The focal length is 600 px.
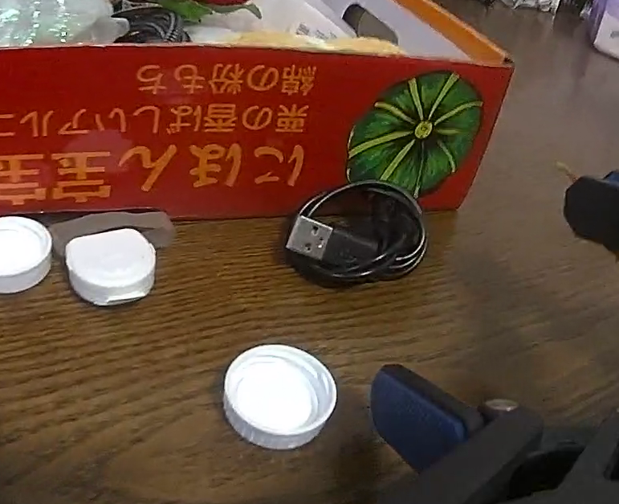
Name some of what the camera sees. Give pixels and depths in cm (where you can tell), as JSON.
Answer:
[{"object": "red box", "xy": [72, 160], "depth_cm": 18.3}, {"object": "coiled black cable", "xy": [361, 232]}]

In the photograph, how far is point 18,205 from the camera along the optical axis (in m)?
0.187

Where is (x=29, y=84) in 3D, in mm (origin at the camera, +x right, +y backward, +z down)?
(-82, -159, -50)

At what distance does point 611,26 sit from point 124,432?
26.16 inches

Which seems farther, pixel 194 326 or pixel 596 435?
pixel 194 326

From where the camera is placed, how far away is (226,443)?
15.1cm

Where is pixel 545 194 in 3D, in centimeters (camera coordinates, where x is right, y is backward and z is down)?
(12.6, -29.8, -2.8)

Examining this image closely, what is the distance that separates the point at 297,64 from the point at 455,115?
72 mm

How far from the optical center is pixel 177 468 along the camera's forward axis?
0.466 ft

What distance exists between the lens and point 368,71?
0.651 feet

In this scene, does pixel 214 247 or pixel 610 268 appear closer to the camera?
pixel 214 247

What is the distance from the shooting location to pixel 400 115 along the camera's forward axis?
216 millimetres

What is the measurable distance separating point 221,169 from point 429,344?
0.305 ft

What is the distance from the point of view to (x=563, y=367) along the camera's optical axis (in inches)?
7.93

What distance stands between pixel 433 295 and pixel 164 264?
0.097 m

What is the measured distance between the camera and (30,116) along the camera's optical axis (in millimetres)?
167

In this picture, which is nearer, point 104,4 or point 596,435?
point 596,435

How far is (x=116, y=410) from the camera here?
150mm
